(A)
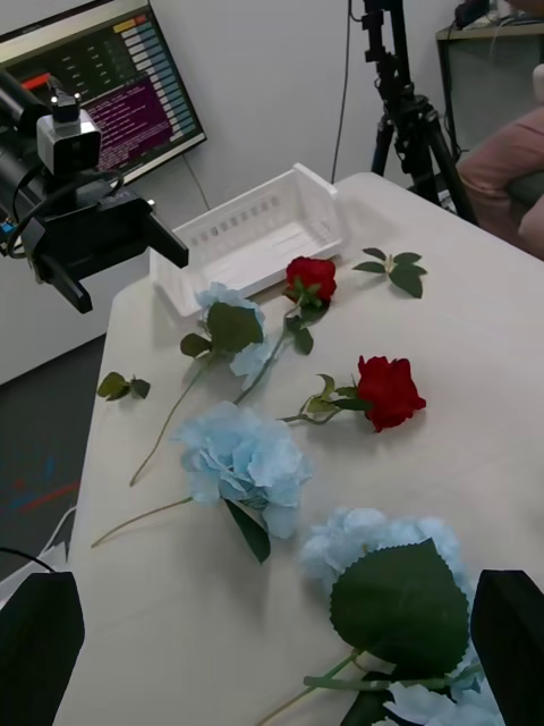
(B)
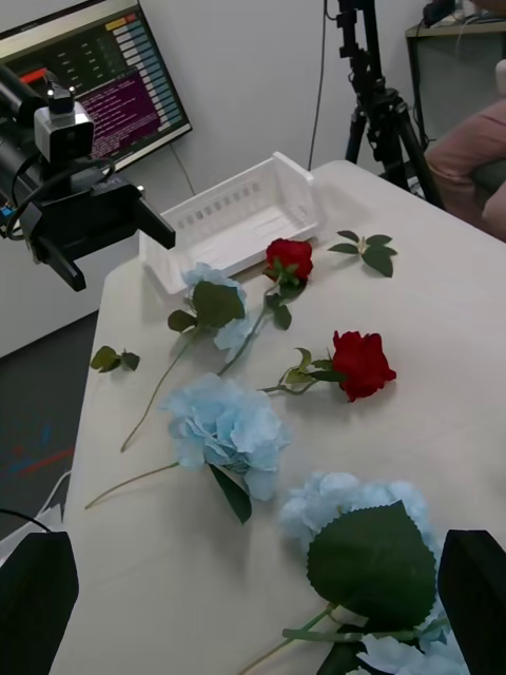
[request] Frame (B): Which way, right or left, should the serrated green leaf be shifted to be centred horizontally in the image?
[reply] left
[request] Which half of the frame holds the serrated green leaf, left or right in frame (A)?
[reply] right
